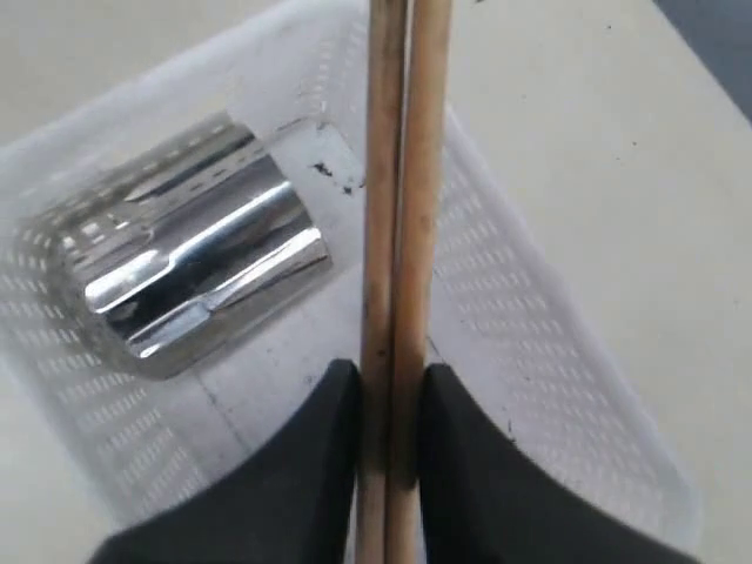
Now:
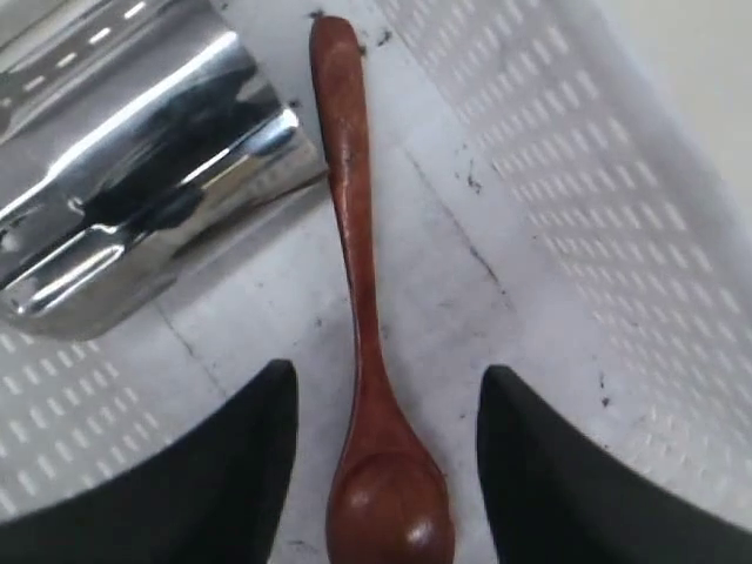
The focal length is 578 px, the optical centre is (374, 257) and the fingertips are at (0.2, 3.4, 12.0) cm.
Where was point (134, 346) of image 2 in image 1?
[173, 396]
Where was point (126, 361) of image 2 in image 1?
[166, 407]
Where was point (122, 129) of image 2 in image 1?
[219, 235]
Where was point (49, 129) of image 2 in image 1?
[172, 236]
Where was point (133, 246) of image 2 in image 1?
[216, 311]
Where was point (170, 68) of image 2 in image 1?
[249, 199]
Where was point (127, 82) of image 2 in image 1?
[222, 207]
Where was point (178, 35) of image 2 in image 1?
[254, 181]
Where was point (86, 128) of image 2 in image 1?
[196, 235]
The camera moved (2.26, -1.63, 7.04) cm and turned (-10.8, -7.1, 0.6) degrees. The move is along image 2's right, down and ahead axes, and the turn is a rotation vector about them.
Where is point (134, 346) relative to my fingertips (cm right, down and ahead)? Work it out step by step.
In image 1: (173, 396)
Lens distortion: small
Without the rotation = (173, 396) rotated by (10.8, 7.1, -0.6) degrees = (255, 283)
Disparity in x = 255 − 134 = 121 px
Pixels from centre = 255 − 374 = -119 px
Depth = (focal length × move right − pixels from centre × move ahead) ÷ disparity = (578 × 2.26 − (-119) × 7.04) ÷ 121 = (1306.28 − (-837.76)) ÷ 121 = 2144.04 ÷ 121 = 17.7 cm
Right of the camera = (x − centre x) × depth ÷ focal length = (134 − 374) × 17.7 ÷ 578 = -7.3 cm
Down from the camera = (y − centre y) × depth ÷ focal length = (346 − 257) × 17.7 ÷ 578 = 2.7 cm
From the fingertips = (right, down, depth) − fingertips = (-7.3, 2.7, 17.7) − (0.2, 3.4, 12.0) = (-7.5, -0.7, 5.7) cm
Between the fingers? no
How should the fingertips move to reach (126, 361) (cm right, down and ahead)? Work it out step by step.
In image 1: (166, 407)
Lens distortion: small
Without the rotation = (166, 407) rotated by (10.8, 7.1, -0.6) degrees = (250, 293)
Disparity in x = 250 − 126 = 124 px
Pixels from centre = 250 − 374 = -124 px
Depth = (focal length × move right − pixels from centre × move ahead) ÷ disparity = (578 × 2.26 − (-124) × 7.04) ÷ 124 = (1306.28 − (-872.96)) ÷ 124 = 2179.24 ÷ 124 = 17.6 cm
Right of the camera = (x − centre x) × depth ÷ focal length = (126 − 374) × 17.6 ÷ 578 = -7.6 cm
Down from the camera = (y − centre y) × depth ÷ focal length = (361 − 257) × 17.6 ÷ 578 = 3.2 cm
From the fingertips = (right, down, depth) − fingertips = (-7.6, 3.2, 17.6) − (0.2, 3.4, 12.0) = (-7.8, -0.2, 5.6) cm
Between the fingers? no
